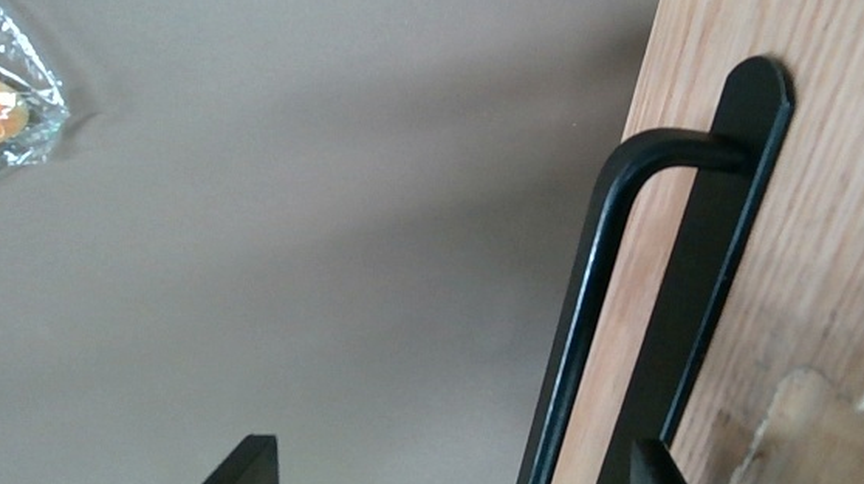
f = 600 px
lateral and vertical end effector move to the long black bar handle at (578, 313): 1.3 in right; 1.2 in up.
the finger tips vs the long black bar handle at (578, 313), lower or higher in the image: Lower.
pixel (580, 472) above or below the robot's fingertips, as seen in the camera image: Below.
